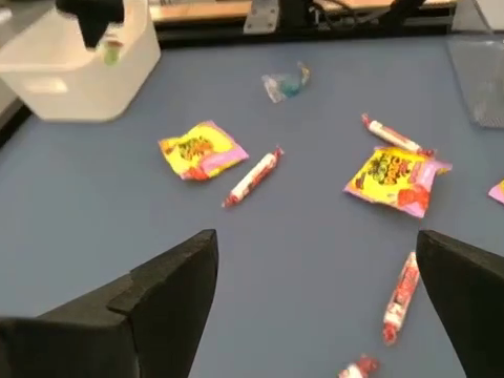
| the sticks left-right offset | left by 0.046 m |
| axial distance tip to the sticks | 0.224 m |
